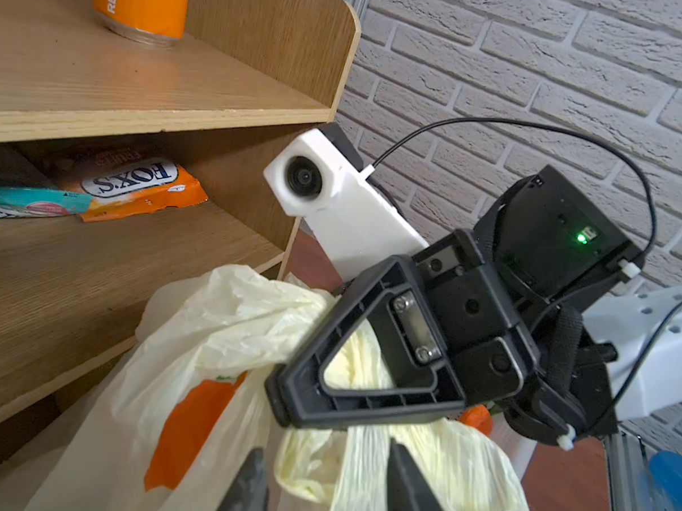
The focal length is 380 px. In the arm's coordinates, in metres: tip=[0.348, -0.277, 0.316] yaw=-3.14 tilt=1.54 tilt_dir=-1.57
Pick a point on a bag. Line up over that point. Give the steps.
Bag: pixel (207, 350)
Spot straight below the gripper: below the picture
Error right in the picture: about -0.038 m
Error up in the picture: about 0.043 m
Picture right, in the arm's axes = (cos(yaw), sin(yaw)) = (cos(-3.14), sin(-3.14)) = (-1.000, -0.002)
Picture up, in the arm's axes = (-sin(yaw), cos(yaw)) = (0.002, -1.000)
Move = error right * picture right + error up * picture up = -0.038 * (-1.000, -0.002) + 0.043 * (0.002, -1.000) = (0.038, -0.043) m
Target = tip + move = (0.348, -0.277) + (0.038, -0.043) = (0.386, -0.320) m
Distance to move = sqrt(0.038^2 + (-0.043)^2) = 0.057 m
Already lined up (within 0.02 m)? 0.057 >= 0.02, so no
